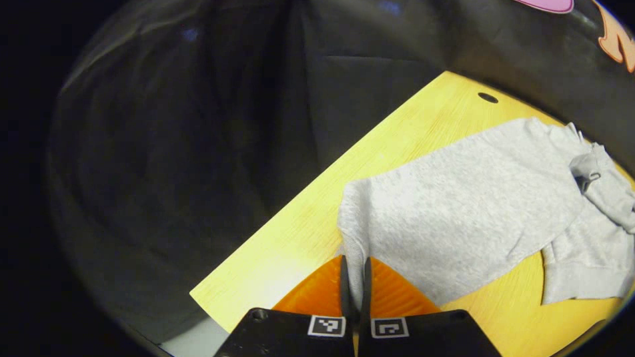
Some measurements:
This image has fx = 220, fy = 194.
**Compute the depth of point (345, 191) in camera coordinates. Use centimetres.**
18.5 centimetres.

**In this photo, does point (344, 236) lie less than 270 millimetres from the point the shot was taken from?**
Yes.

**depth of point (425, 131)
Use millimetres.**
271 millimetres.

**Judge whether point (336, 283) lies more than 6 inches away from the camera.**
No.

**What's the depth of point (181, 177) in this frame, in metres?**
0.378 metres.

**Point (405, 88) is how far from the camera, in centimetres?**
52.4 centimetres.

